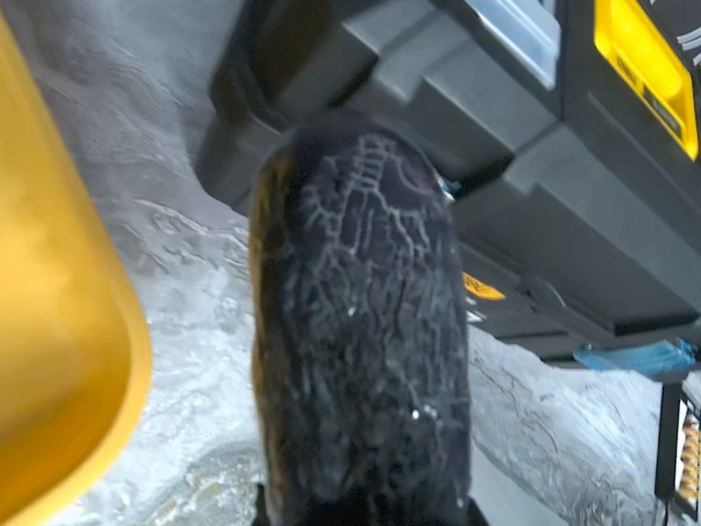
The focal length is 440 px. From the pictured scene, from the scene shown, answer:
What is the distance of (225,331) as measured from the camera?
0.881 feet

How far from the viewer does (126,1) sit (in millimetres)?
282

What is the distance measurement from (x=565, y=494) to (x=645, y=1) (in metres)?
0.387

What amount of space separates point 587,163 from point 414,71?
0.298 ft

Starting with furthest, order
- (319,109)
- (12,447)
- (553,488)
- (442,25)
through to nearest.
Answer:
(553,488), (12,447), (319,109), (442,25)

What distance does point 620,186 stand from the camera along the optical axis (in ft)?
0.662

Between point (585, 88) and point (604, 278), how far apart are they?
0.342 feet

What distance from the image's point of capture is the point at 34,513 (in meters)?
0.150

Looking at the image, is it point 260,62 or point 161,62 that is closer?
point 260,62

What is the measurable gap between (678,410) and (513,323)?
36.9cm

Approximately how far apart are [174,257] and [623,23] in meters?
0.287

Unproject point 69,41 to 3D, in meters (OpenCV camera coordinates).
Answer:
(-0.157, -0.116, 0.259)

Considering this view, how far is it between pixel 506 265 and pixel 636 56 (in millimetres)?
138

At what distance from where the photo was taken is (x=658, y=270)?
23.4 centimetres

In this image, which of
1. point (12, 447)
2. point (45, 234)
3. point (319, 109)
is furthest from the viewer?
point (45, 234)

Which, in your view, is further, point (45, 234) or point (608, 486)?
point (608, 486)

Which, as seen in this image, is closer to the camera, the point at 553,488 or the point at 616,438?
the point at 553,488

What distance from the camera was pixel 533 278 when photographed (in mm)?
259

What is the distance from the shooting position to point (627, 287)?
0.251 metres

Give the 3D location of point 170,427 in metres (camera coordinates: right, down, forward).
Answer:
(-0.097, 0.084, 0.242)

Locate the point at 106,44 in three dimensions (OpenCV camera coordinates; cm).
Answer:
(-14.2, -11.9, 26.9)

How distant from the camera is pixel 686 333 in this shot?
10.69 inches

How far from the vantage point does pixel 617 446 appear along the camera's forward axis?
47.3 cm
